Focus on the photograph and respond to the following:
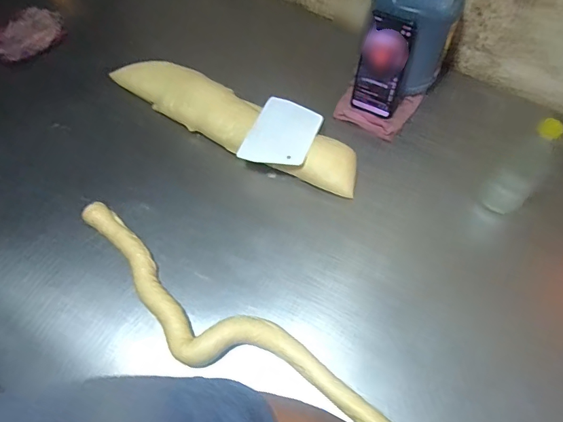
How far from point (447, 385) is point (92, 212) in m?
0.559

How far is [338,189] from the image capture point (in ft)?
2.222

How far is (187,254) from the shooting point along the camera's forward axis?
0.649 metres

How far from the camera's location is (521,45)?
2.382ft

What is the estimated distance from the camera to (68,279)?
2.108 feet

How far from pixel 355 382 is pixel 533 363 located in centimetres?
24.7

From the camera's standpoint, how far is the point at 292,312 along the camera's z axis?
2.001 feet

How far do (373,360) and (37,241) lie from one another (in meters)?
0.541

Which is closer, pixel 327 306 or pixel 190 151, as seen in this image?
pixel 327 306

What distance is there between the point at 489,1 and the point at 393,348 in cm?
58.1

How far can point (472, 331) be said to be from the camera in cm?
59.0

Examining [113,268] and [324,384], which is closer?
[324,384]

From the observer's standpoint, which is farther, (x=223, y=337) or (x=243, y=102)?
(x=243, y=102)

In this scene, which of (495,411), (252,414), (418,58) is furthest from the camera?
(418,58)

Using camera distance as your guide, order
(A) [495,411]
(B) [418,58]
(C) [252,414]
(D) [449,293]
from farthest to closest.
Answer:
(B) [418,58] → (D) [449,293] → (A) [495,411] → (C) [252,414]

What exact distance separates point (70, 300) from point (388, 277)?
0.463 meters

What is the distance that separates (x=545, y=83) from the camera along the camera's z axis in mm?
743

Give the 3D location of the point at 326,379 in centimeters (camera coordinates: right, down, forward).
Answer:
(5.7, 21.3, 54.1)

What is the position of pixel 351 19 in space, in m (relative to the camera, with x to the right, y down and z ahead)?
(0.145, -0.397, 0.885)

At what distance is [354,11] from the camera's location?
869 mm

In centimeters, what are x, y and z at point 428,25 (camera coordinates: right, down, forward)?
(23.2, -29.4, 67.3)

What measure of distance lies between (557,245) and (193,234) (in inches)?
22.65

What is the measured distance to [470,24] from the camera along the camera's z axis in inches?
29.50
